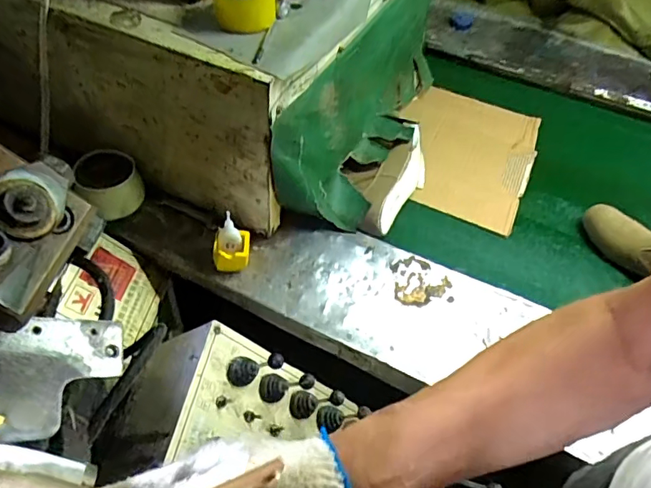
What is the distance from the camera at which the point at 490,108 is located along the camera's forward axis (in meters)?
1.343

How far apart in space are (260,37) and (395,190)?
0.444m

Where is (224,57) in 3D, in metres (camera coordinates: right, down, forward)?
(-0.145, -0.268, 0.704)

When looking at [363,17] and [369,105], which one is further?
[369,105]

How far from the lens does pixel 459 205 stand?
3.642ft

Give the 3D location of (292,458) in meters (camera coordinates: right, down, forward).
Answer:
(-0.021, 0.138, 0.329)

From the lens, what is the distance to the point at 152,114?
83.6cm

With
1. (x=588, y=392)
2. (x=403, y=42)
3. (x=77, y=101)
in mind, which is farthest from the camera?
(x=403, y=42)

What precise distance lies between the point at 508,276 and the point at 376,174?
1.086 feet

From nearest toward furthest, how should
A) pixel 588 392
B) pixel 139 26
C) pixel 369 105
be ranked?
pixel 588 392 < pixel 139 26 < pixel 369 105

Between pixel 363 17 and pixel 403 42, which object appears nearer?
pixel 363 17

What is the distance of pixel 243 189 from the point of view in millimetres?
866

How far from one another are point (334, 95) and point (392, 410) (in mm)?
677

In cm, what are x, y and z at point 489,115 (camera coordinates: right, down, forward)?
(43.5, -34.2, 132.8)

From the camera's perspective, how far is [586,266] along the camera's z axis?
3.467ft

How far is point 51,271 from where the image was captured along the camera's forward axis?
0.344 meters

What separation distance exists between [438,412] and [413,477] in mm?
46

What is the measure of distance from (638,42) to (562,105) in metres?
0.819

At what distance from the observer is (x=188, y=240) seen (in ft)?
3.095

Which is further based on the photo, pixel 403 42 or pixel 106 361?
pixel 403 42

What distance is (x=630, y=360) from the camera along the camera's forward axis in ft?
1.186

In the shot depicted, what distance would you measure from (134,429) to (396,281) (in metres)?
0.484

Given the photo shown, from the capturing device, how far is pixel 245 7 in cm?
73.4
